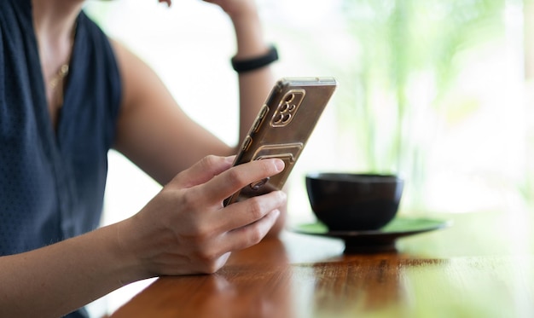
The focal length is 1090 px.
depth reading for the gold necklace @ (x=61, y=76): 1.35 m
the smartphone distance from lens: 0.93 m
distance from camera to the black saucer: 1.06 m
